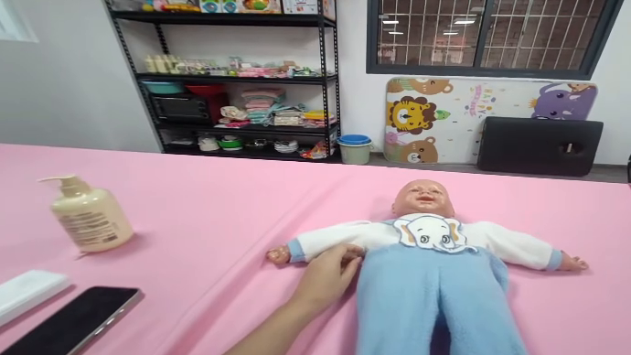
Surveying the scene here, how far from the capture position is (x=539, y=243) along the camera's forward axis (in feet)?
1.375

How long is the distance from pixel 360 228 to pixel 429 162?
6.764 feet

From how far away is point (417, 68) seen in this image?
198.0 cm

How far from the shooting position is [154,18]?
2.303 meters

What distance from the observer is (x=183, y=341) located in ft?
1.312

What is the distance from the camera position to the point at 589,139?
1.986 metres

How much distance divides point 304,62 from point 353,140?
84.6 cm

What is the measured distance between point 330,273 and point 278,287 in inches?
3.87

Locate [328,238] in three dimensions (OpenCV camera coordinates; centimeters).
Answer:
(2.5, 13.1, 49.5)

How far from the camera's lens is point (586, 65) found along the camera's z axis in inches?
69.58

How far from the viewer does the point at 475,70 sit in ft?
6.349

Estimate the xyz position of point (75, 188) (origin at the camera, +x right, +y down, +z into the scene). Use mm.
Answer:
(-373, 18, 573)

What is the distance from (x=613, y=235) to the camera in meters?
0.470

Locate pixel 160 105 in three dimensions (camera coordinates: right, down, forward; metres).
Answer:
(-1.242, -0.810, 2.712)

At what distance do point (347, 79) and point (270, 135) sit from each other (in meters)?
0.873

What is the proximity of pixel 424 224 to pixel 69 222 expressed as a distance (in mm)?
572

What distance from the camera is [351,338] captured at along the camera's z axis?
354mm

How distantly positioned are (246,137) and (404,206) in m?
2.326
